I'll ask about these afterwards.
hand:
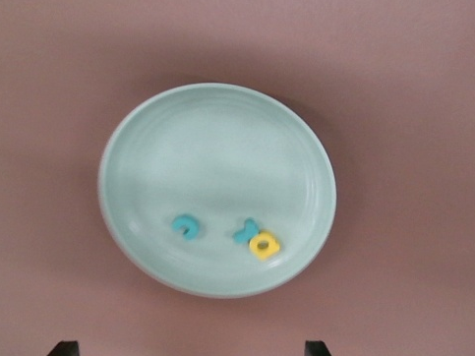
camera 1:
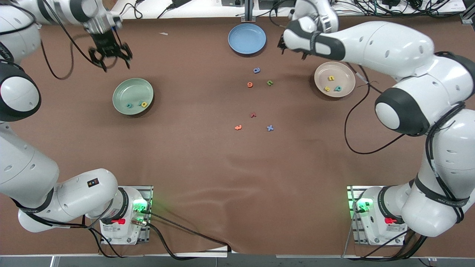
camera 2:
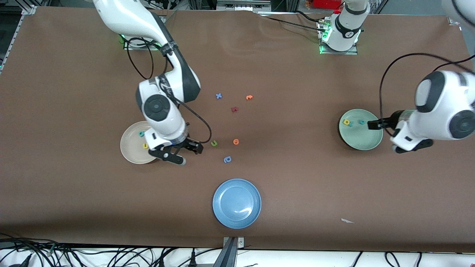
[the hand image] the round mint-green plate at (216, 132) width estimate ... 20 centimeters
